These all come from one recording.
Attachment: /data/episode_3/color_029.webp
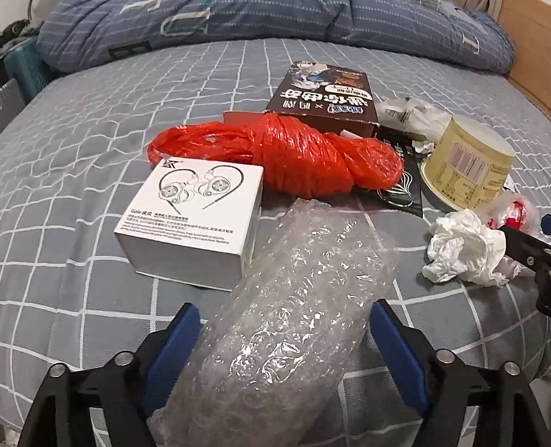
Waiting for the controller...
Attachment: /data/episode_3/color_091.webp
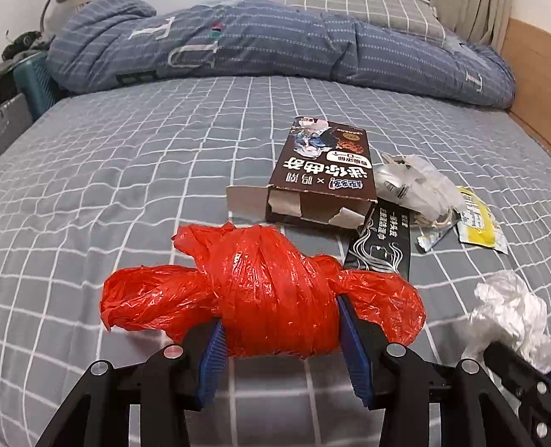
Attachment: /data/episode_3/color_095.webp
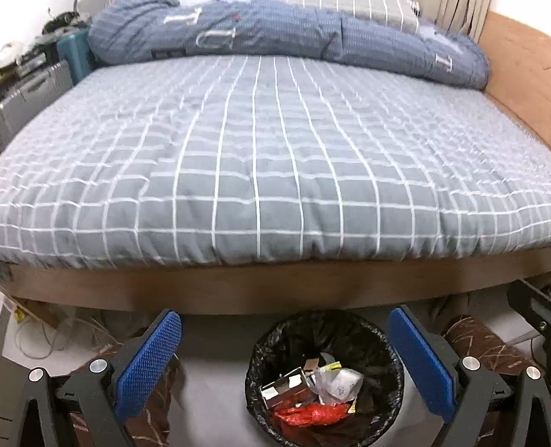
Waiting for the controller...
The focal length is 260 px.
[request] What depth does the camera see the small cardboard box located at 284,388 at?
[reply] 402 mm.
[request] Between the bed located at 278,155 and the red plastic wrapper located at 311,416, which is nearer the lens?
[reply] The bed is in front.
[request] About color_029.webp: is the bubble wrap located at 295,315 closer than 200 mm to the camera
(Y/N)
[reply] Y.
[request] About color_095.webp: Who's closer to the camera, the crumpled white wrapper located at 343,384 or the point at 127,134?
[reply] Closer: the point at 127,134
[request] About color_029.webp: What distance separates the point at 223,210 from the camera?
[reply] Looks like 132 mm.
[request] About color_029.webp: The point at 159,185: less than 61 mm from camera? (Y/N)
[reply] N.
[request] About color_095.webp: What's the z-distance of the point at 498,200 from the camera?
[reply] The camera is 331 mm from the point at 498,200.
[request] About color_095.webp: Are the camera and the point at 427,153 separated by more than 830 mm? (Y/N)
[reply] N.
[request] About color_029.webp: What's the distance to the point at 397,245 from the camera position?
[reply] It's about 159 mm away.
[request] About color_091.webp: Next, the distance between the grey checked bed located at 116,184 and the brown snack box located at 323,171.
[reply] 242 mm or so.
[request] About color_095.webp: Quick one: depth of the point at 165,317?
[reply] Its depth is about 100 mm.
